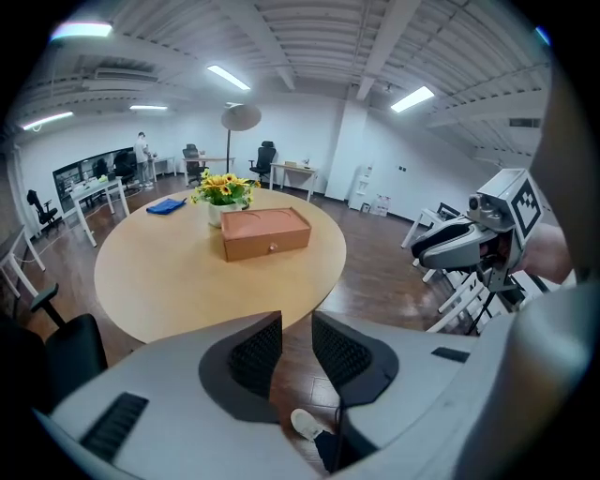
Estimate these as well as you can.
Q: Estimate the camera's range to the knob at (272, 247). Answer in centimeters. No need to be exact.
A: 37 cm
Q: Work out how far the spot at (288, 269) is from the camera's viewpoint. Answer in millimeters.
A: 361 mm
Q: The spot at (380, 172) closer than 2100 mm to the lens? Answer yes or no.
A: No
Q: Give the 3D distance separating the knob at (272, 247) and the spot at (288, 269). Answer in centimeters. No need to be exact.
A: 7 cm
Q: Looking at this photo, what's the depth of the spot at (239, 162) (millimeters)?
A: 3395 mm
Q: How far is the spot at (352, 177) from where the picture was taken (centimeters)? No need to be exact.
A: 325 cm
